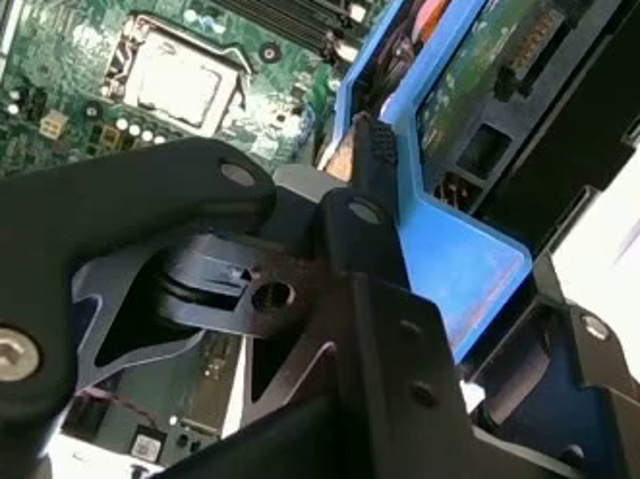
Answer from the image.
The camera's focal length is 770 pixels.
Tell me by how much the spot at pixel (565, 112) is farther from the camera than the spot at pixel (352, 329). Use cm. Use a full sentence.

The spot at pixel (565, 112) is farther from the camera than the spot at pixel (352, 329) by 4.6 cm.

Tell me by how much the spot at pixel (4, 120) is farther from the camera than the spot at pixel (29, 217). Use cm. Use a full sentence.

The spot at pixel (4, 120) is farther from the camera than the spot at pixel (29, 217) by 35.8 cm.

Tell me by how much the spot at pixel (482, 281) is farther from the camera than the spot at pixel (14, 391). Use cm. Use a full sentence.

The spot at pixel (482, 281) is farther from the camera than the spot at pixel (14, 391) by 6.5 cm.

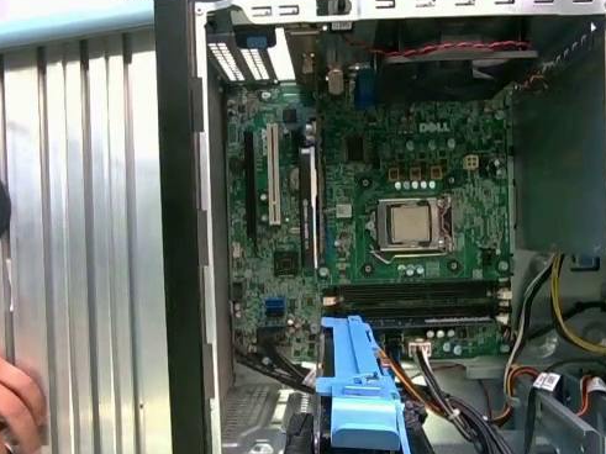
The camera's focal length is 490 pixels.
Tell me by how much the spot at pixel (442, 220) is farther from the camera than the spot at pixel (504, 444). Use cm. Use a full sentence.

The spot at pixel (442, 220) is farther from the camera than the spot at pixel (504, 444) by 6.6 cm.

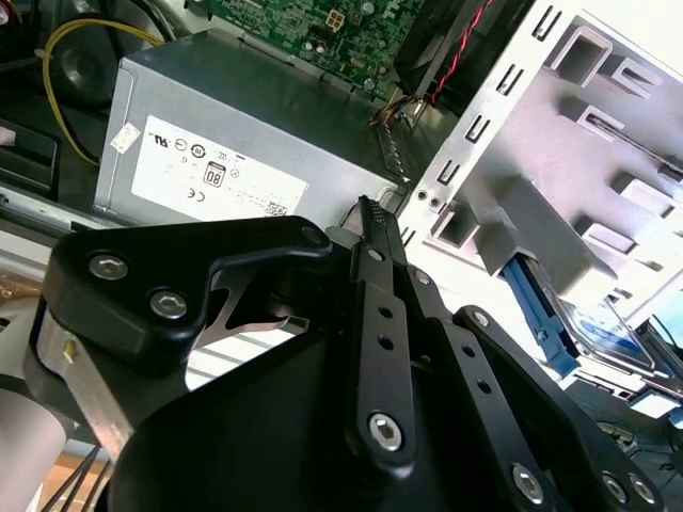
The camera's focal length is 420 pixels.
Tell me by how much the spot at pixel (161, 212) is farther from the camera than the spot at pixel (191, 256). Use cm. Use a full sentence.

The spot at pixel (161, 212) is farther from the camera than the spot at pixel (191, 256) by 12.6 cm.

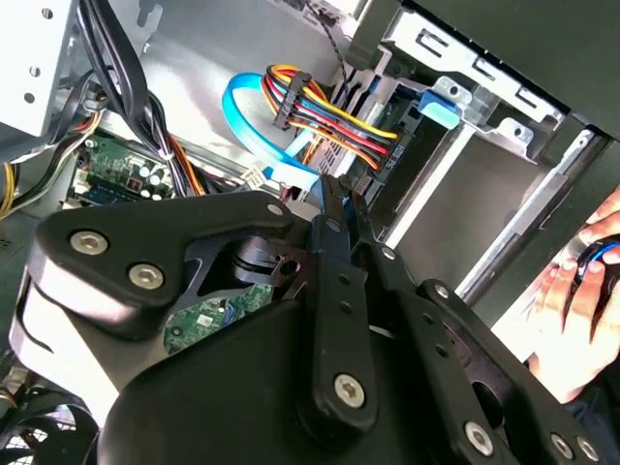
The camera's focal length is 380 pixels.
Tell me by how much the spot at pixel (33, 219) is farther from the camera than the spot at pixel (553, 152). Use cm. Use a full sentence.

The spot at pixel (33, 219) is farther from the camera than the spot at pixel (553, 152) by 15.7 cm.

